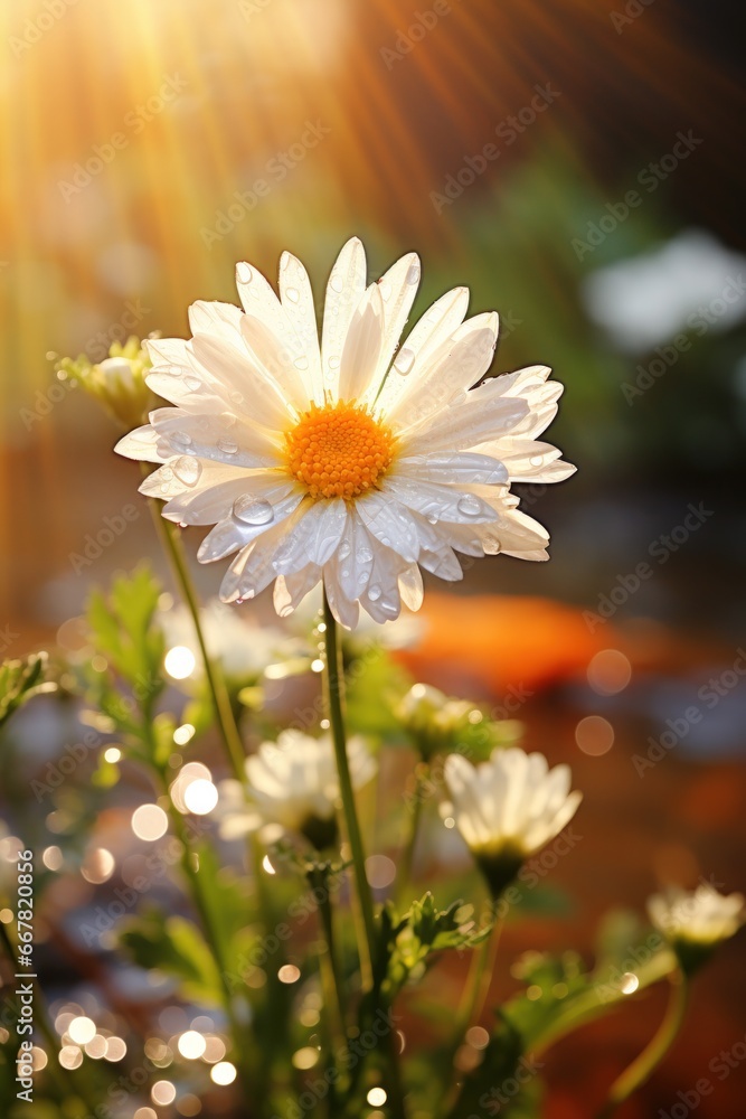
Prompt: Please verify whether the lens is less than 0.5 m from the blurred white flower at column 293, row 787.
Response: yes

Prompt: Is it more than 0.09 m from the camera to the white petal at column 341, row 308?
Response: yes

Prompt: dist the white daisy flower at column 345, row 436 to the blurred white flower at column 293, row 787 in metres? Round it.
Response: approx. 0.05 m

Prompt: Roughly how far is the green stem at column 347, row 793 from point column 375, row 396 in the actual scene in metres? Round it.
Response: approx. 0.05 m

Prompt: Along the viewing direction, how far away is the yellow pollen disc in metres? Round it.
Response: approx. 0.18 m

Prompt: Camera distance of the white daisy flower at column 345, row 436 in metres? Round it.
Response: approx. 0.18 m

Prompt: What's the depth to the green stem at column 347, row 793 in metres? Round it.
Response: approx. 0.17 m

